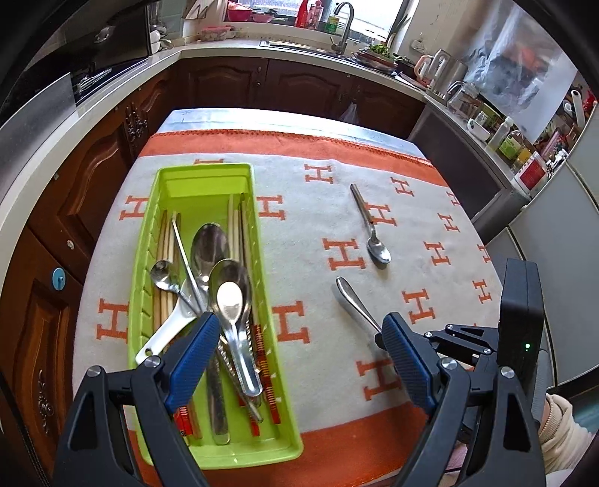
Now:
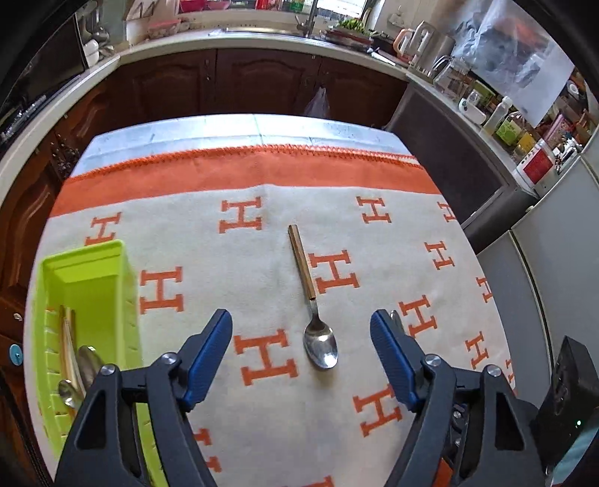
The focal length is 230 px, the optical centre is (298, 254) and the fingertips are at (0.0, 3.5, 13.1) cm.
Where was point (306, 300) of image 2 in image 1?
[366, 226]
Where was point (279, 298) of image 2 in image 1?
[349, 222]
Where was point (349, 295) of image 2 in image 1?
[391, 229]
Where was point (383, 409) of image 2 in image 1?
[422, 306]
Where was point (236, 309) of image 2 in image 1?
[322, 223]
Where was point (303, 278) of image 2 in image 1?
[364, 214]
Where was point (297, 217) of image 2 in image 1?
[355, 181]
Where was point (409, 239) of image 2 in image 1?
[427, 208]
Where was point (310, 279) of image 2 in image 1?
[369, 215]
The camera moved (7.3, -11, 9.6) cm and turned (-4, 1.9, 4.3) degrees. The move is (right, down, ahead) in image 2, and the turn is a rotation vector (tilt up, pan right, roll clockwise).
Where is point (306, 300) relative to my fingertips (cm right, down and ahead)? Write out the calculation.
In image 1: (366, 226)
Lens distortion: small
Without the rotation = (366, 226) rotated by (4, -1.9, -4.3) degrees = (356, 205)
Parallax in y = 205 - 300 = -95 px
Pixels from centre = 205 - 254 = -49 px
Depth = (focal length * move down - pixels from centre * move ahead) / parallax = (230 * (-11) - (-49) * 9.6) / (-95) = (-2530 - (-470.4)) / (-95) = -2059.6 / (-95) = 21.7 cm
Right of the camera = (x - centre x) * depth / focal length = (306 - 298) * 21.7 / 230 = 0.8 cm
Down from the camera = (y - centre y) * depth / focal length = (300 - 254) * 21.7 / 230 = 4.3 cm
Offset = (right, down, depth) - fingertips = (0.8, 4.3, 21.7) - (0.0, 3.5, 13.1) = (0.8, 0.8, 8.6) cm
Between the fingers? no
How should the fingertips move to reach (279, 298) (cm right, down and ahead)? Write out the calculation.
In image 1: (349, 222)
Lens distortion: small
Without the rotation = (349, 222) rotated by (4, -1.9, -4.3) degrees = (339, 202)
Parallax in y = 202 - 298 = -96 px
Pixels from centre = 202 - 254 = -52 px
Depth = (focal length * move down - pixels from centre * move ahead) / parallax = (230 * (-11) - (-52) * 9.6) / (-96) = (-2530 - (-499.2)) / (-96) = -2030.8 / (-96) = 21.2 cm
Right of the camera = (x - centre x) * depth / focal length = (279 - 298) * 21.2 / 230 = -1.8 cm
Down from the camera = (y - centre y) * depth / focal length = (298 - 254) * 21.2 / 230 = 4.1 cm
Offset = (right, down, depth) - fingertips = (-1.8, 4.1, 21.2) - (0.0, 3.5, 13.1) = (-1.8, 0.6, 8.1) cm
Between the fingers? no
